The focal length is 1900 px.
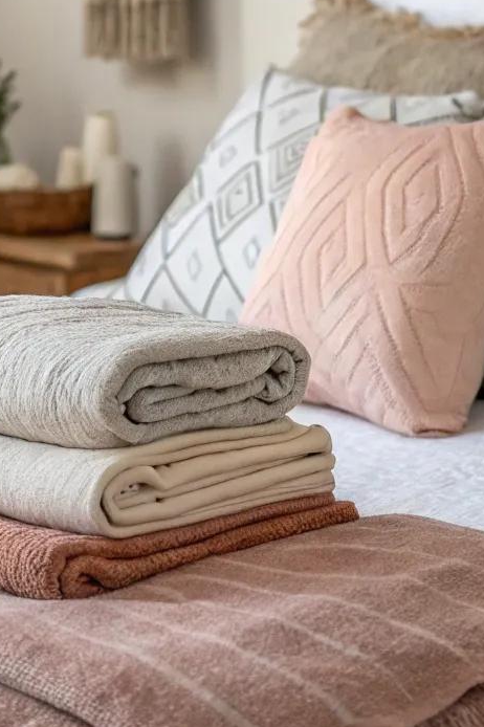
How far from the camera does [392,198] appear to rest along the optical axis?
2099 millimetres

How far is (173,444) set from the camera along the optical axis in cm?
149

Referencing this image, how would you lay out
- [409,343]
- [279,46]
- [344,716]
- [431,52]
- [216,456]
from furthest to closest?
[279,46] → [431,52] → [409,343] → [216,456] → [344,716]

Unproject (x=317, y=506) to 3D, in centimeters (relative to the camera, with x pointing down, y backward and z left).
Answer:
(12, -158, -6)

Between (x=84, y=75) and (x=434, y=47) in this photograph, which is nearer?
(x=434, y=47)

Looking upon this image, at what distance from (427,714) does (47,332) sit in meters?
0.52

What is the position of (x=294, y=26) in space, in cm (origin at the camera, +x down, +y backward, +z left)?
(-59, -331, -9)

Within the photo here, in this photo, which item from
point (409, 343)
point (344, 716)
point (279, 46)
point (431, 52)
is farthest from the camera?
point (279, 46)

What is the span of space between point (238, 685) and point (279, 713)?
39 mm

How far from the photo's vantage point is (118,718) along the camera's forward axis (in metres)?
1.19

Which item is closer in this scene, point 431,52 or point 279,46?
point 431,52

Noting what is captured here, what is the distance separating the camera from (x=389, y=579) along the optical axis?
1.40 meters

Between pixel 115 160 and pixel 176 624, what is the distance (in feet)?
6.88

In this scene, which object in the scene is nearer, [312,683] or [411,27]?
[312,683]

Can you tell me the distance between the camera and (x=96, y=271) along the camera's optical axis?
3.24 meters

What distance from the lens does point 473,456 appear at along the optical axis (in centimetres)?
194

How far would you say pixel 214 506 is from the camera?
151cm

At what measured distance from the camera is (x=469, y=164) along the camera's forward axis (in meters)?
2.10

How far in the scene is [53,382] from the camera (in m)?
1.49

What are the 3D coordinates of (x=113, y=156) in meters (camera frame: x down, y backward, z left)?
(-0.37, -3.38, 0.23)

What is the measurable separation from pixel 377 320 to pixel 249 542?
22.9 inches

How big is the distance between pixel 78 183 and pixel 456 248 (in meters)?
1.49

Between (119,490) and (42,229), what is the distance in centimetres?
196
